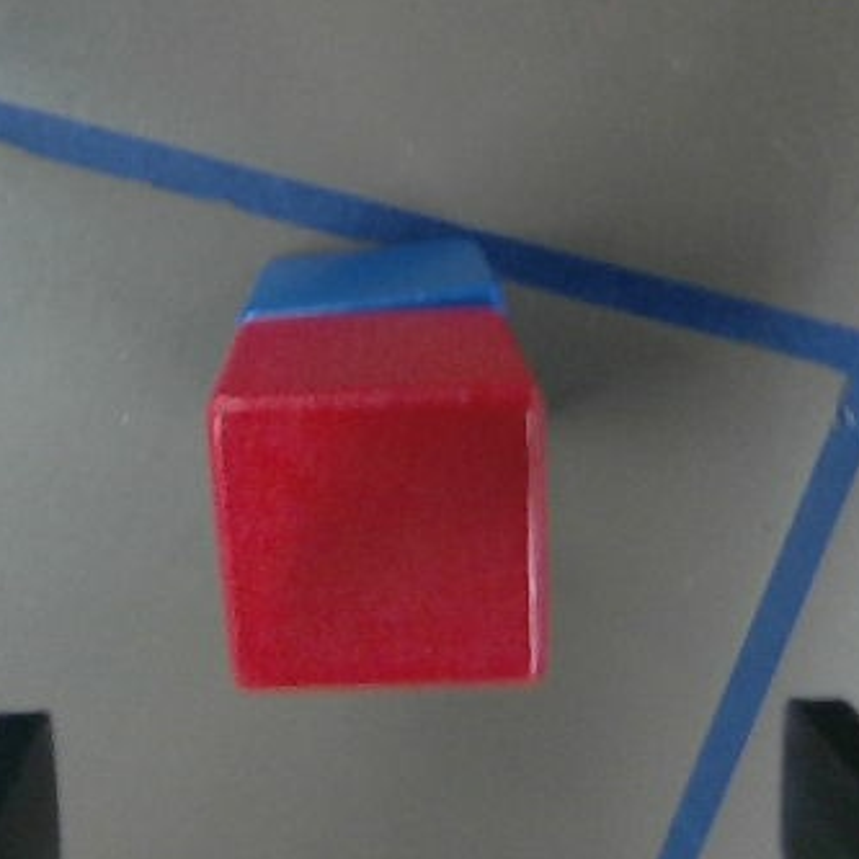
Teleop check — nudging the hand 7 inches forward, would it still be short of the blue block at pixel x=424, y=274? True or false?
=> False
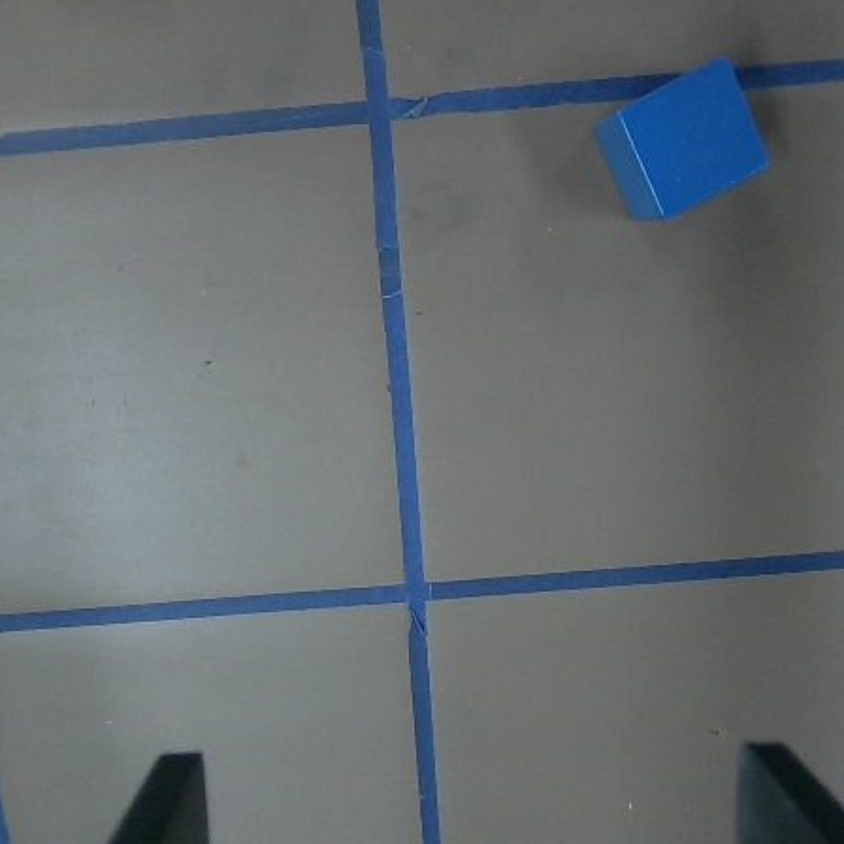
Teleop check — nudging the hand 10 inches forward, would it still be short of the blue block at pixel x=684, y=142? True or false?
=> False
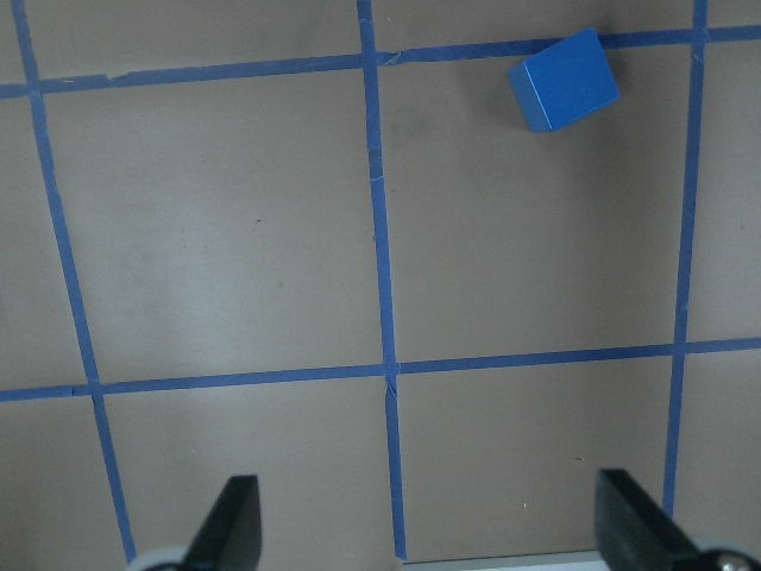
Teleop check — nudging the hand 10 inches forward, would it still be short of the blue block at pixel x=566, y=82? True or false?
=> False
